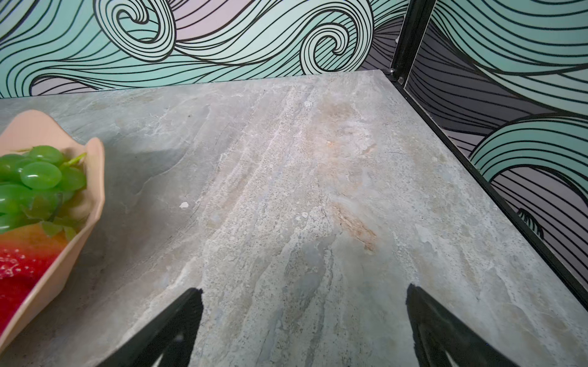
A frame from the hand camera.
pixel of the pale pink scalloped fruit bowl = (93,177)
